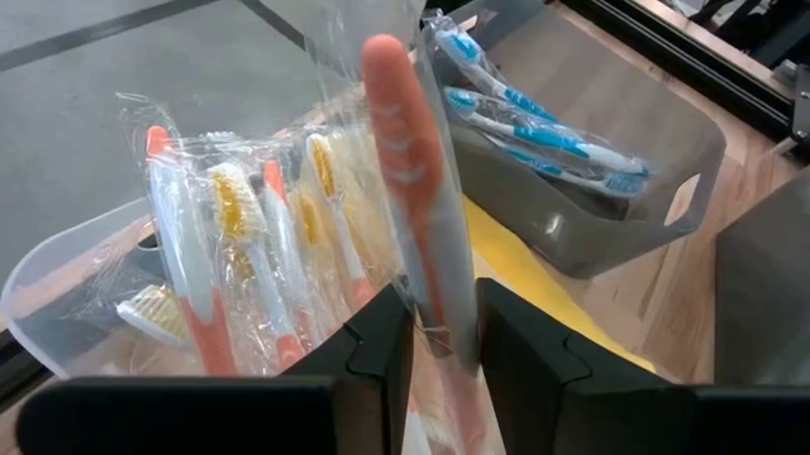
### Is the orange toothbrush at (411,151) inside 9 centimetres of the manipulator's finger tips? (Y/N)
Y

